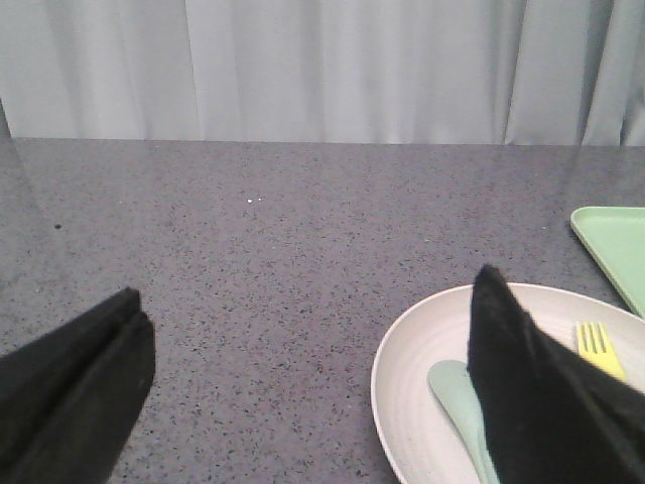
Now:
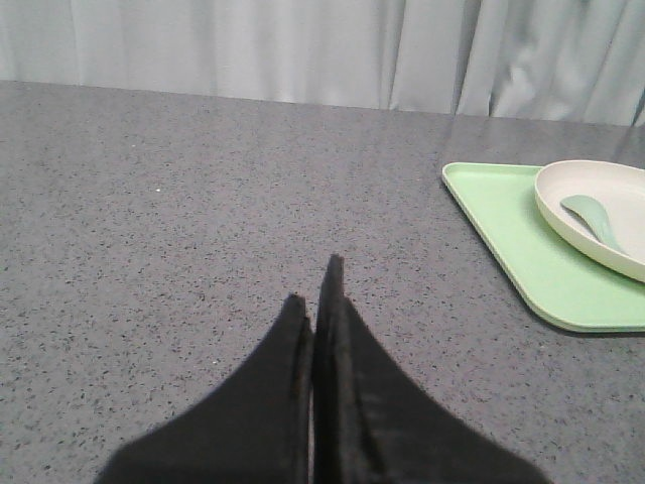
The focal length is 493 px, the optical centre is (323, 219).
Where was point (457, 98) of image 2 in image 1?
[582, 128]
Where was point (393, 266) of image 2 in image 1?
hidden
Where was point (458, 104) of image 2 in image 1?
[583, 134]
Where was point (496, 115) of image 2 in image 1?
[629, 144]
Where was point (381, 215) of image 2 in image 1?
[504, 271]
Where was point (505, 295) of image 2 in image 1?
out of view
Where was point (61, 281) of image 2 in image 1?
[189, 348]
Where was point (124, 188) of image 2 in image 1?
[242, 246]
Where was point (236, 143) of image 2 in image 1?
[345, 193]
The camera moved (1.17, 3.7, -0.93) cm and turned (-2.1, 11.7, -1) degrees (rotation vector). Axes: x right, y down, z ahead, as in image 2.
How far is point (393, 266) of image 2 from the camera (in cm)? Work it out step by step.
In image 1: hidden, so can't triangulate
Estimated depth ≈ 41.8 cm
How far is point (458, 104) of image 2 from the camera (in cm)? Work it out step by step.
In image 1: (583, 134)
Lens distortion: small
Corrected for the turn = (583, 134) rotated by (2.1, -11.7, 1) degrees = (468, 126)
Shift in y = 126 − 104 = 22 px
Pixels from centre = 126 − 219 = -93 px
Depth = (focal length × move down − pixels from centre × move ahead) ÷ shift = (493 × 3.7 − (-93) × (-0.93)) ÷ 22 = (1824.1 − 86.49) ÷ 22 = 1737.61 ÷ 22 = 79.0 cm
